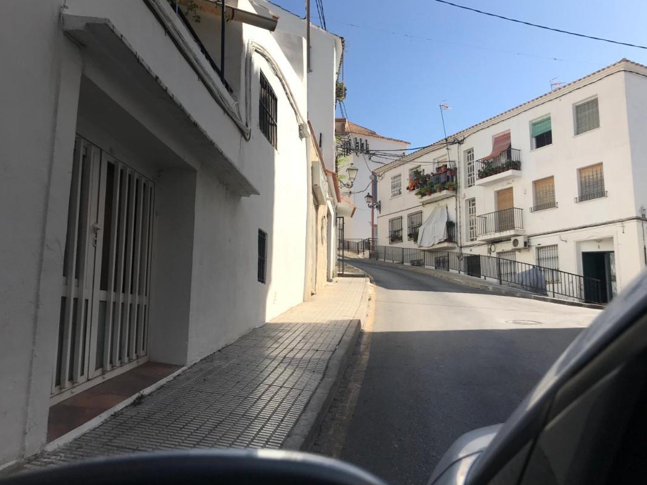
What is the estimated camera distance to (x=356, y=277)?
21829 millimetres

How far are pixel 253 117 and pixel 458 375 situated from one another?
16.3ft

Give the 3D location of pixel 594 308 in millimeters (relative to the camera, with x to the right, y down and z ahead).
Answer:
(8376, 2040, 14240)

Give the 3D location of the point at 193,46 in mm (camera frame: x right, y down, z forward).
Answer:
(-1483, -2241, 5446)

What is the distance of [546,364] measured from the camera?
20.1ft

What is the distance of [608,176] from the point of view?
18.7 metres

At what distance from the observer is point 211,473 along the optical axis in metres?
0.70

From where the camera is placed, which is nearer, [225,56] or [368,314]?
[225,56]

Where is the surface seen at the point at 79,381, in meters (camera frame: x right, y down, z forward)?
(-2.17, 1.25, 4.20)

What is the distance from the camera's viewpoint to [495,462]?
1.11 metres

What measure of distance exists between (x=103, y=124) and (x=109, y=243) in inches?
45.1

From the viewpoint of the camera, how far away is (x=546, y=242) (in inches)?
830

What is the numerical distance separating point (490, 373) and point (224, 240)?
3.97 m

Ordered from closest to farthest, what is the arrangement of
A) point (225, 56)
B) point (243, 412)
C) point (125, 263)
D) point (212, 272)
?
point (243, 412) → point (125, 263) → point (212, 272) → point (225, 56)

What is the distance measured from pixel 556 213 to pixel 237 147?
726 inches

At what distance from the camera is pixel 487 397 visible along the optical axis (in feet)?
16.0

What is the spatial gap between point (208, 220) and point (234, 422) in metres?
2.96

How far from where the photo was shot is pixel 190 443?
340 cm

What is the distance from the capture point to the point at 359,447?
3.71 meters

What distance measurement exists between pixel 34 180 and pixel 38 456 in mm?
1791

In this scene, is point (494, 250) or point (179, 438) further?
point (494, 250)

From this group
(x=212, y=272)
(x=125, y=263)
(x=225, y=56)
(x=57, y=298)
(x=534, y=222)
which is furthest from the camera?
(x=534, y=222)

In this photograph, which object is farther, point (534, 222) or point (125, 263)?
point (534, 222)
